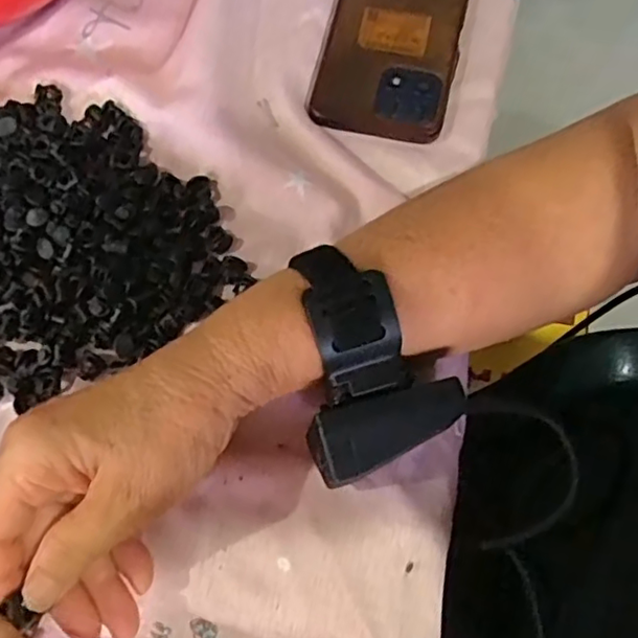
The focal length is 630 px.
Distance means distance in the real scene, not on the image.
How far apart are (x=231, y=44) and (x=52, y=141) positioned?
0.380 ft

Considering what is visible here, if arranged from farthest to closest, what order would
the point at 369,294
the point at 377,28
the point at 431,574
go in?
the point at 377,28, the point at 431,574, the point at 369,294

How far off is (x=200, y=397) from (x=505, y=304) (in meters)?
0.142

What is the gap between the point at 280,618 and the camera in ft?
0.914

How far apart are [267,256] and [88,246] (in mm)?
93

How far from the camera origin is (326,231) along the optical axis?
1.118 ft

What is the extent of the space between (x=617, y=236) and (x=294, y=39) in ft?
0.718

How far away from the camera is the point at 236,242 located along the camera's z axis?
34.4cm

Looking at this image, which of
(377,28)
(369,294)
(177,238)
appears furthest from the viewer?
(377,28)

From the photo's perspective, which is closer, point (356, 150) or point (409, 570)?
point (409, 570)

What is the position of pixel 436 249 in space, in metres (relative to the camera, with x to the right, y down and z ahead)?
(0.050, -0.029, 0.277)

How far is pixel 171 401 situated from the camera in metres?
0.243

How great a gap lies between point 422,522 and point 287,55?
0.890 ft

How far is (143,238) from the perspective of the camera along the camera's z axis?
13.04 inches

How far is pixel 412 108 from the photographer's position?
36.3 centimetres

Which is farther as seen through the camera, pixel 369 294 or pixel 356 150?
pixel 356 150

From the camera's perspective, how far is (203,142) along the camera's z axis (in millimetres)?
350

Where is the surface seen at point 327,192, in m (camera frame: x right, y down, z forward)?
(0.004, -0.067, 0.343)

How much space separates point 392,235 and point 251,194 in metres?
0.102

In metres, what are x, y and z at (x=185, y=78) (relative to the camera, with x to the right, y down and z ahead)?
(-0.075, -0.132, 0.353)

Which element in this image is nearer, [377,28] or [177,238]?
[177,238]

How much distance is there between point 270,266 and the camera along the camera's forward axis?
1.115ft

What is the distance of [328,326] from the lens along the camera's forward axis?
0.263 m
